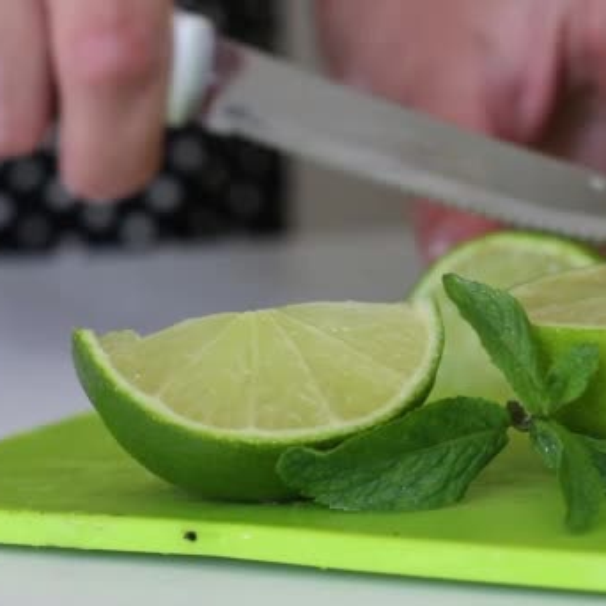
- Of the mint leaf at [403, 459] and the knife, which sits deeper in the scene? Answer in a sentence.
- The knife is farther.
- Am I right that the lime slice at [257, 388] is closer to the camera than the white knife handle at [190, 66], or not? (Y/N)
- Y
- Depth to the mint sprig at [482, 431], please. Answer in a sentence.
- The camera is 35.7 centimeters from the mint sprig at [482, 431].
